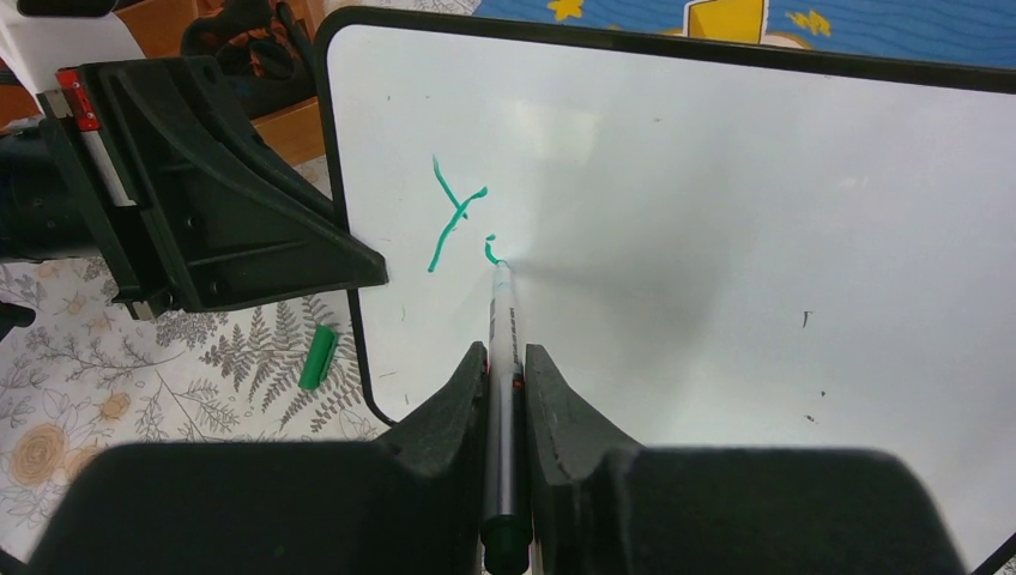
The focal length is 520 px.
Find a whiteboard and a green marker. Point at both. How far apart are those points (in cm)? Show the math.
Whiteboard: at (725, 198), depth ≈ 17.7 cm
Green marker: at (326, 340), depth ≈ 33.5 cm
Offset across the image ≈ 20.3 cm
Depth offset = 33.5 − 17.7 = 15.8 cm
Distance = √(offset across the image² + depth offset²) = √(20.3² + 15.8²) = 25.7 cm
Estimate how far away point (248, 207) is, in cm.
21.5
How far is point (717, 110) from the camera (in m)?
0.163
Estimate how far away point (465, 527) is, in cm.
7.2
